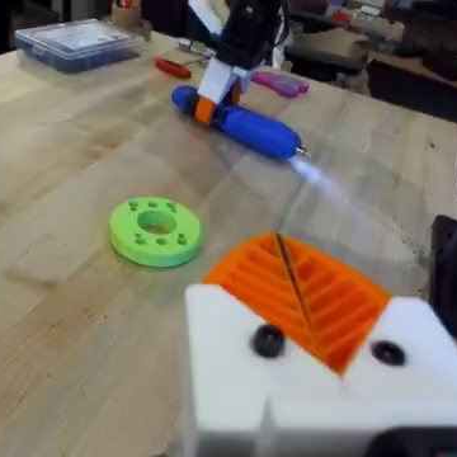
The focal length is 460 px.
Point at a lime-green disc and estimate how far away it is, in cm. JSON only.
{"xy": [156, 235], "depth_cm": 42.2}
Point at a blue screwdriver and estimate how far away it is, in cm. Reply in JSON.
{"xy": [258, 131], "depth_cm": 61.2}
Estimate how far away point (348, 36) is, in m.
1.606
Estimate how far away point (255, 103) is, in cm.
77.5
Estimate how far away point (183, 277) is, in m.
0.413
